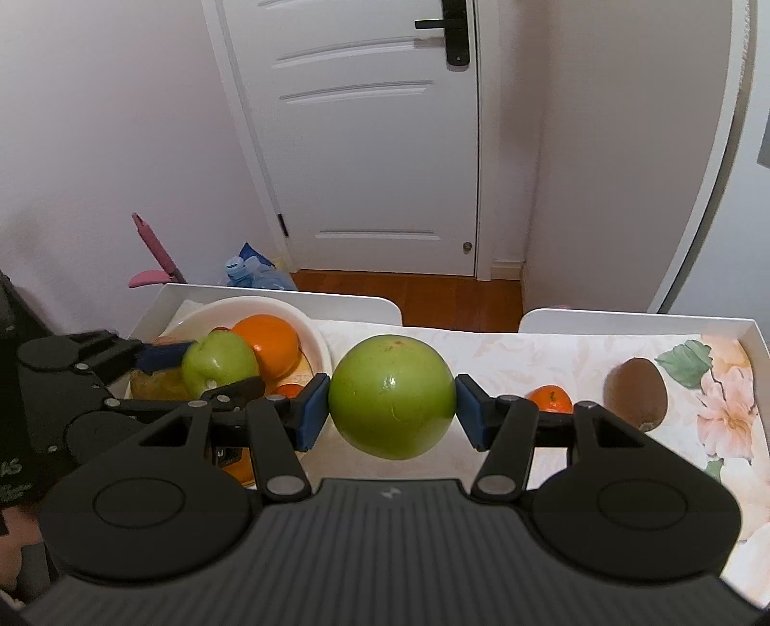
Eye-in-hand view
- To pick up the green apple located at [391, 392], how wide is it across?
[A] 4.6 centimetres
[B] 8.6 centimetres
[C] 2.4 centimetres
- [A]
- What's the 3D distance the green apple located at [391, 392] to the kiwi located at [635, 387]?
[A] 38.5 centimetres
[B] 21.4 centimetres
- [B]
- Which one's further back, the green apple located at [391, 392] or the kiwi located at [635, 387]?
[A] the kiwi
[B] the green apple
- [A]
